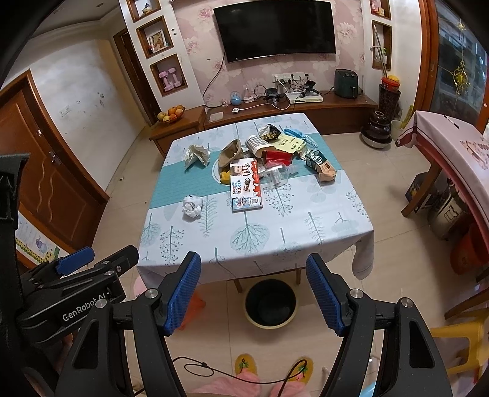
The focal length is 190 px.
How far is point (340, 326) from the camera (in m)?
0.064
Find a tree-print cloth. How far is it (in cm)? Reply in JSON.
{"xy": [275, 232], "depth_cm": 45.0}
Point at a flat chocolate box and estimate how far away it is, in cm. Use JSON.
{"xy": [245, 185], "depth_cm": 53.7}
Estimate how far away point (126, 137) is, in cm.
234.7
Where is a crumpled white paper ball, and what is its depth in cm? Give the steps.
Pixel: (193, 206)
Endpoints: (189, 217), (194, 195)
Apparent size = √((194 - 189)² + (217 - 195)²) = 23 px
Physical size ≈ 6.3 cm
Distance from the camera = focal length × physical size / apparent size = 190 × 6.3 / 23 = 52.0 cm
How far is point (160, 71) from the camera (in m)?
1.372
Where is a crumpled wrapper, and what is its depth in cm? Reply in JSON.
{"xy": [197, 155], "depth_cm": 65.0}
